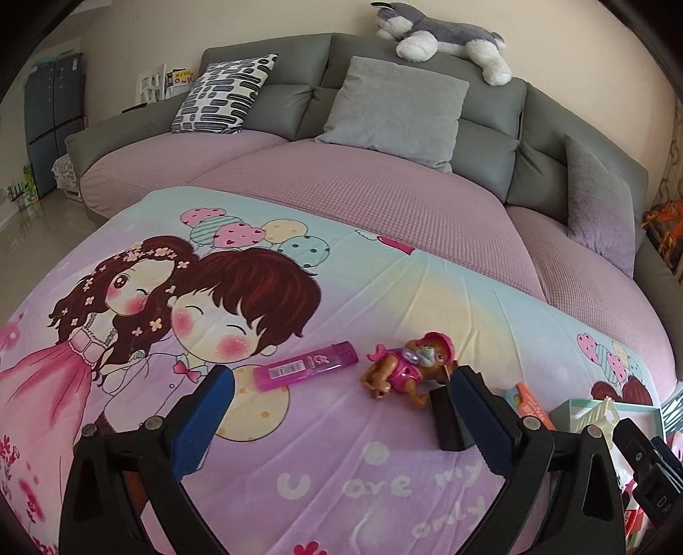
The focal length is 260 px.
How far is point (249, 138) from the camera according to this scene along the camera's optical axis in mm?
755

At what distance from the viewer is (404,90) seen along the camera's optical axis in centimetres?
59.6

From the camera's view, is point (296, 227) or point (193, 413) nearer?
point (193, 413)

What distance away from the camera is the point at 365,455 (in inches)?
6.23

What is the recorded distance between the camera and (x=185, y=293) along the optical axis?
226 mm

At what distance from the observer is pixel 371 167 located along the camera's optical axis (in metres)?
0.556

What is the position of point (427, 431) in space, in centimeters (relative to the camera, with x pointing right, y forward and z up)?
(6.7, 17.5, -10.6)

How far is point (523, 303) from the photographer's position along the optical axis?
0.973ft

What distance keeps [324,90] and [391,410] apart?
42.19 inches

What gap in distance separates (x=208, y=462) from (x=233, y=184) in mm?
462

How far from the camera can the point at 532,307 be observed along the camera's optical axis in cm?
29.3

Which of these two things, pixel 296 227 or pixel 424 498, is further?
pixel 296 227

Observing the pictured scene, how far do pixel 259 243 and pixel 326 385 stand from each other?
0.611 ft

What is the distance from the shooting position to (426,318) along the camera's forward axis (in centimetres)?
25.2

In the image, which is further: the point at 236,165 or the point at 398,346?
the point at 236,165

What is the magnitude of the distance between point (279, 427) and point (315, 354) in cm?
6.3

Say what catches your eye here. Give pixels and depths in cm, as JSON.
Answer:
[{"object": "pink toy puppy", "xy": [409, 366], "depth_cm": 18.6}, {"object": "black block", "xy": [446, 416], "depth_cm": 16.1}, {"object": "cartoon blanket", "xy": [341, 482], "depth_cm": 14.2}, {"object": "pink lighter", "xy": [305, 366], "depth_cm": 19.1}]

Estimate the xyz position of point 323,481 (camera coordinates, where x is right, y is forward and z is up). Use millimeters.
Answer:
(-11, 141, -124)
